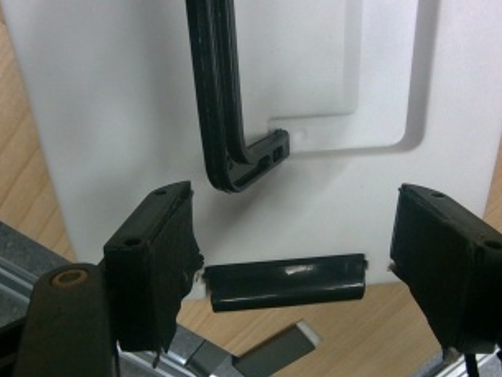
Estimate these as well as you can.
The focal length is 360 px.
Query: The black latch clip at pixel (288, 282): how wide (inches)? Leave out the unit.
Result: 0.7
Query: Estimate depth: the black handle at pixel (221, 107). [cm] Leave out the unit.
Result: 8.6
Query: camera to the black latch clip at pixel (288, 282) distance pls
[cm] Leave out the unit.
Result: 14.9
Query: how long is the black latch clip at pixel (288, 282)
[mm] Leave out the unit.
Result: 67
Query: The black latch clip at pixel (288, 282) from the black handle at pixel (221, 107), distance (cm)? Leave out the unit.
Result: 8.7
